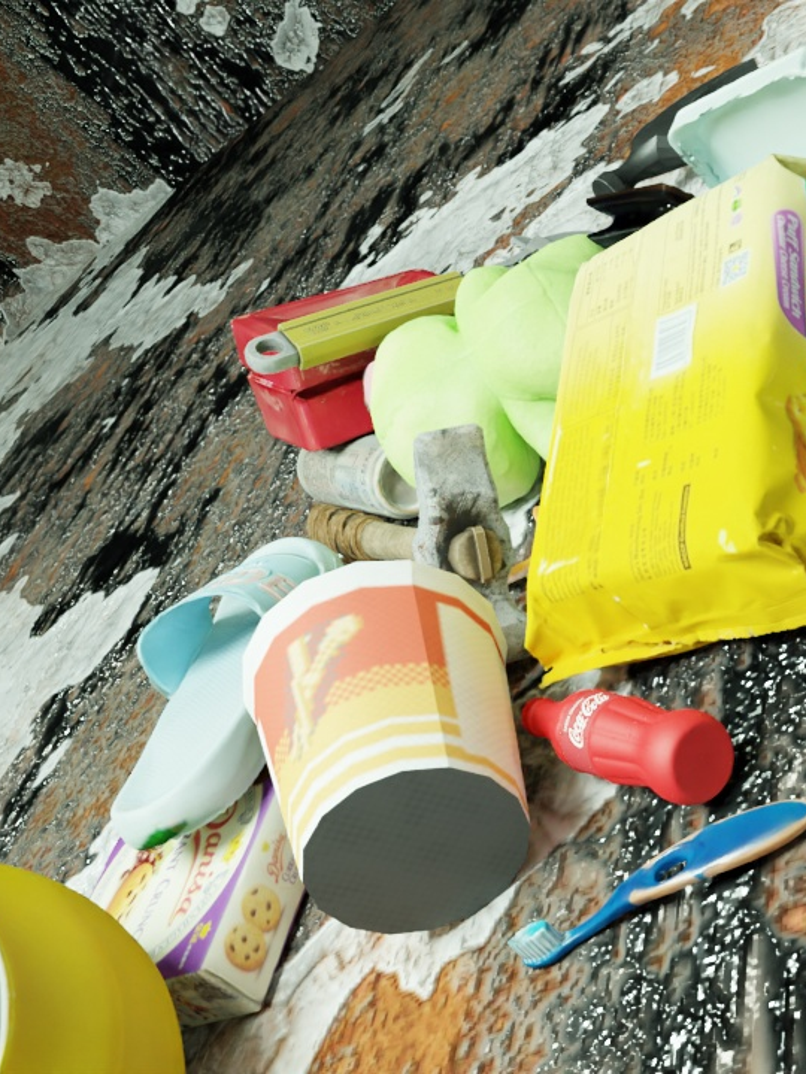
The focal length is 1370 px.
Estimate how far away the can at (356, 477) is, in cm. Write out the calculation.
Edge pixels: (296, 466), (415, 491)
Actual span parallel to the image plane ~ 8.3 cm
Span in pixels = sqrt((415 - 296)**2 + (491 - 466)**2) = 122 px
Distance from the camera = focal length * actual span / span in pixels = 1370 * 8.3 / 122 = 93.2 cm
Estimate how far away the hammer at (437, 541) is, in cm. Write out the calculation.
Edge pixels: (298, 455), (524, 653)
Actual span parallel to the image plane ~ 17.5 cm
Span in pixels = sqrt((524 - 298)**2 + (653 - 455)**2) = 300 px
Distance from the camera = focal length * actual span / span in pixels = 1370 * 17.5 / 300 = 79.9 cm
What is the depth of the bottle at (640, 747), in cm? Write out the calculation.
Edge pixels: (525, 703), (732, 771)
Actual span parallel to the image plane ~ 9.0 cm
Span in pixels = sqrt((732 - 525)**2 + (771 - 703)**2) = 218 px
Distance from the camera = focal length * actual span / span in pixels = 1370 * 9.0 / 218 = 56.6 cm
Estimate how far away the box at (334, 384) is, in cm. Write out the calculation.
Edge pixels: (232, 331), (433, 276)
Actual span parallel to the image plane ~ 14.7 cm
Span in pixels = sqrt((433 - 232)**2 + (331 - 276)**2) = 208 px
Distance from the camera = focal length * actual span / span in pixels = 1370 * 14.7 / 208 = 96.8 cm
